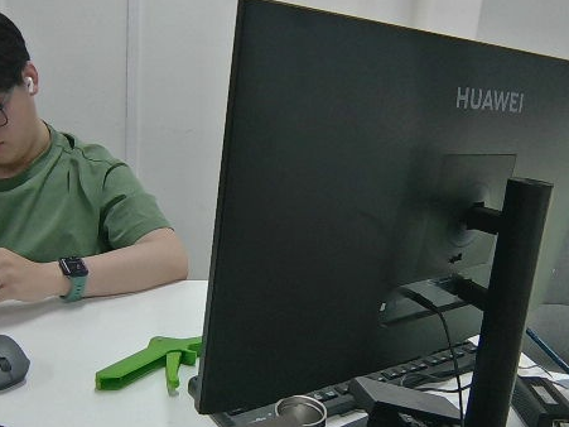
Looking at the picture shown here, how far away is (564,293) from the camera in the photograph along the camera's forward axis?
1.464m

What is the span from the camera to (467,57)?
1.651 feet

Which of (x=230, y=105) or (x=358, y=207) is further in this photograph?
(x=358, y=207)

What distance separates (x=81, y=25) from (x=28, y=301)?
143.5 centimetres

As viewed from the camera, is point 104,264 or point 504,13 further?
point 504,13

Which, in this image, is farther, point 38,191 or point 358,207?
point 38,191

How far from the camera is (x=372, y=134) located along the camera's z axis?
0.460 m

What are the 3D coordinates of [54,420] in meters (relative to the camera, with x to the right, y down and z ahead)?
(-0.259, 0.233, 0.661)

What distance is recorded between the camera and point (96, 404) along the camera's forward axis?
0.695 m

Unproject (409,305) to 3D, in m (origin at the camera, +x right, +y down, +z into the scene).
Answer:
(0.121, 0.089, 0.558)

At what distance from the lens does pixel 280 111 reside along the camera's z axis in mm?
409

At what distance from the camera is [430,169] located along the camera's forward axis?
1.673 feet

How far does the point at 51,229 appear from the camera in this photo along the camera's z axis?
110.8 cm

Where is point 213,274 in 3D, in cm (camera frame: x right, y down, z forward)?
(-5.2, 4.5, 42.9)

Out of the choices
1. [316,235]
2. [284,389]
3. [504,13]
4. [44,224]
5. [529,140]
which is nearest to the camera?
[316,235]

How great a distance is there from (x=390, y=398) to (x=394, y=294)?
0.162m

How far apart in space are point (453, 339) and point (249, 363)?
10.57 inches

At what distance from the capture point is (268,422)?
0.573 meters

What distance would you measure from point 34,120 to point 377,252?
83.1 cm

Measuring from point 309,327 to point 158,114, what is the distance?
71.85 inches

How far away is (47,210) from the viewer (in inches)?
43.91

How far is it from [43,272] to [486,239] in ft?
2.180

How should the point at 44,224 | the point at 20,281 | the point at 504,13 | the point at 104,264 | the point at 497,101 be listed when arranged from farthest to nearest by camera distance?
the point at 504,13, the point at 44,224, the point at 104,264, the point at 20,281, the point at 497,101
